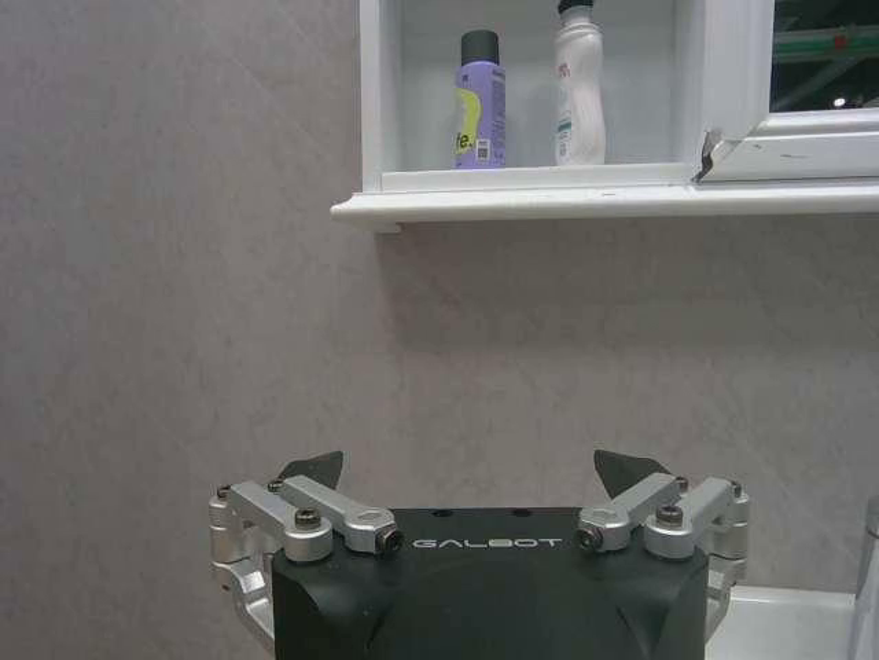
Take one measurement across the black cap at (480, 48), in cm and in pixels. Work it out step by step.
Real span ≈ 3.2 cm
Endpoints: (462, 48), (499, 48)
Apparent span = 499 − 462 = 37 px
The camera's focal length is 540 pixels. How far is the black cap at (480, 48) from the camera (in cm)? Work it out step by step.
Depth = focal length × real span / apparent span = 540 × 3.2 / 37 = 46.7 cm
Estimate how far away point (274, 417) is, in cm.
61.3
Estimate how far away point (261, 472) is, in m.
0.624
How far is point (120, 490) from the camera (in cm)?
65.5
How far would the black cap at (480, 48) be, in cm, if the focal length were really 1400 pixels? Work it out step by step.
Depth = focal length × real span / apparent span = 1400 × 3.2 / 37 = 121.1 cm
